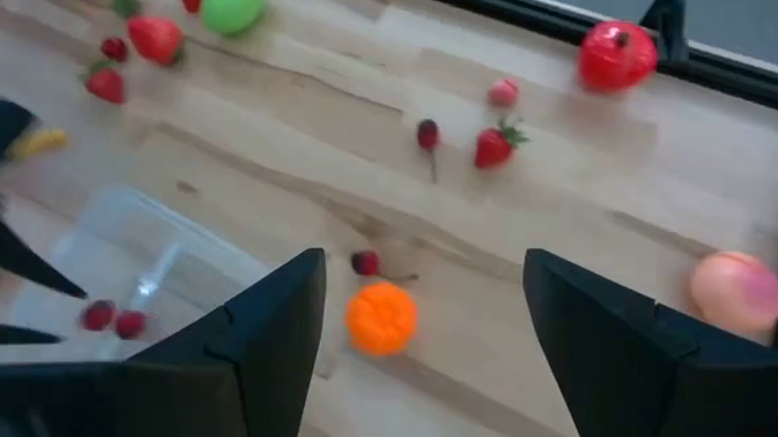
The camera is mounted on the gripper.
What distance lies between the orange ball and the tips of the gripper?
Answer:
approximately 8.5 inches
